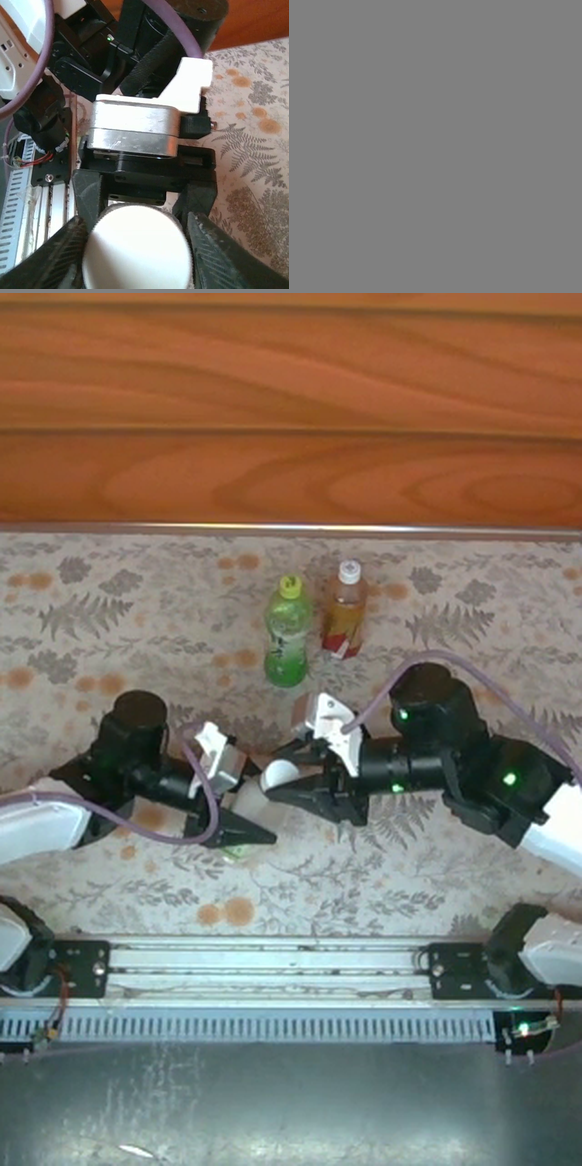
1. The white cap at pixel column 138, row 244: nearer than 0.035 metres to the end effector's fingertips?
Yes.
